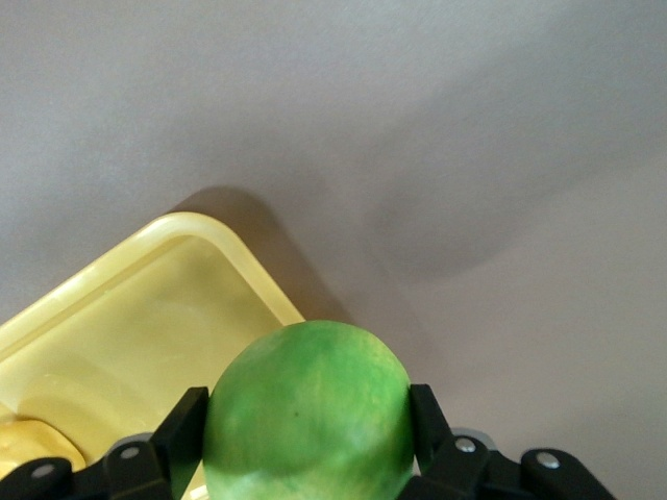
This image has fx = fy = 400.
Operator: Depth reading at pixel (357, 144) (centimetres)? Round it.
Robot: 24 centimetres
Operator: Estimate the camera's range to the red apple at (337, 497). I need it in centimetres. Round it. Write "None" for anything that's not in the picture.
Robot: None
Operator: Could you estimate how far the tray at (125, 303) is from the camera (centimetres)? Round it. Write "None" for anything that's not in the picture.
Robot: 29 centimetres
